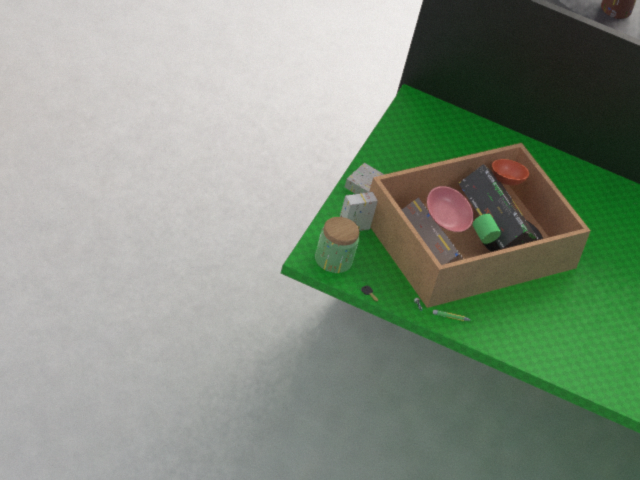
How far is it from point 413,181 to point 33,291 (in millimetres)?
1205

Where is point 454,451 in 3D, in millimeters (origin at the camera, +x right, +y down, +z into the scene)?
(338, 531, 5777)

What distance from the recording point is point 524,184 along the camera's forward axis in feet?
17.447

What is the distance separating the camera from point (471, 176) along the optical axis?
5.225 metres

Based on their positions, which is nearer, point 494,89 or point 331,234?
point 331,234

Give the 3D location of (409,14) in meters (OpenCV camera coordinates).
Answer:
(0.273, -0.687, 7.011)

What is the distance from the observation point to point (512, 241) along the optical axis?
5128 mm

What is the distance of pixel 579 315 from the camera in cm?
511.5

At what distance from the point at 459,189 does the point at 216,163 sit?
1.231m

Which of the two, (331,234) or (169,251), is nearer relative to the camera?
(331,234)

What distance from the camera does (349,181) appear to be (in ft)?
17.221

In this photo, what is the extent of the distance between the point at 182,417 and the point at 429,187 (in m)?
0.926

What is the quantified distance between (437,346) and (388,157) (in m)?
0.822

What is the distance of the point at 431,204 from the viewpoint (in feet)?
16.821

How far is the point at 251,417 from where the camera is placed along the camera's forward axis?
5.730 metres

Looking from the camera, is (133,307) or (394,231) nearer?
(394,231)

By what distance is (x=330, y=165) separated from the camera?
6454mm
